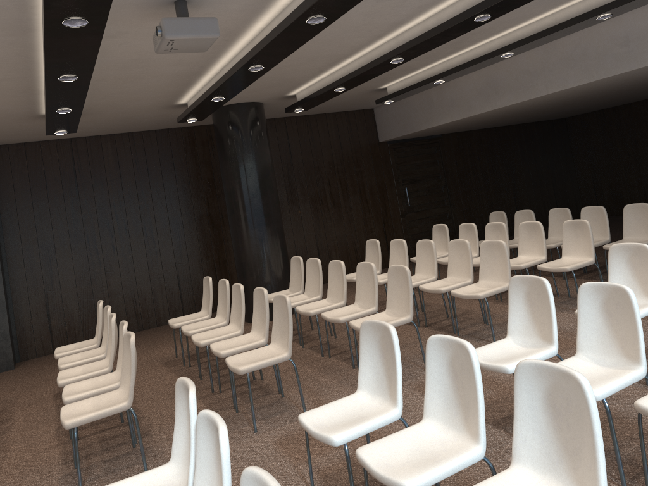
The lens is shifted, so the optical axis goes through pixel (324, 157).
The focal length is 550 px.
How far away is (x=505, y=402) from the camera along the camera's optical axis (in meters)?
3.95

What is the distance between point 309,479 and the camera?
3336 mm

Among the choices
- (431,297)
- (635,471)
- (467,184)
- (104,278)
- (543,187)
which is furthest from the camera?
(543,187)

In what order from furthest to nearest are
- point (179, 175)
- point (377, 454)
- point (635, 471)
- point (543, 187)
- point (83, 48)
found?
point (543, 187)
point (179, 175)
point (83, 48)
point (635, 471)
point (377, 454)

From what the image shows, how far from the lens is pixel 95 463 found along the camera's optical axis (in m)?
4.08

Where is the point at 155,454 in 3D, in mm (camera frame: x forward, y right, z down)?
(4072, -1238, 2178)

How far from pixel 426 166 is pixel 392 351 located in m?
8.74

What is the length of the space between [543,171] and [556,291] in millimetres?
7044

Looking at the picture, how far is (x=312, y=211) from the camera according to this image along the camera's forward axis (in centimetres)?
1028

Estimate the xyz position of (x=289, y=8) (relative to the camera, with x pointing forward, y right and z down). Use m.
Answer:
(4.27, -0.27, -1.14)

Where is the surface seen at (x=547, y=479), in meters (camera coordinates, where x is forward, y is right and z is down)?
(2.11, 0.85, 1.23)

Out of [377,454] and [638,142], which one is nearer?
[377,454]

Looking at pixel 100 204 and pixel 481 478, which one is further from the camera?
pixel 100 204

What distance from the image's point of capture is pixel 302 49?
5675 mm

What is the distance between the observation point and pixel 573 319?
557 cm

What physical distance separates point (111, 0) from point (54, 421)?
13.6 feet

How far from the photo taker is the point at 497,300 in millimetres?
6846

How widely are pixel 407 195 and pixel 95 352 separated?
22.7 ft

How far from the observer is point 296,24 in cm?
403

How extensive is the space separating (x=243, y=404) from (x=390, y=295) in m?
1.63

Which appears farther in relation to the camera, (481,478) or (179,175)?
(179,175)

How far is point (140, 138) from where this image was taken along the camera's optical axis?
907 centimetres

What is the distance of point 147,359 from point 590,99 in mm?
7893
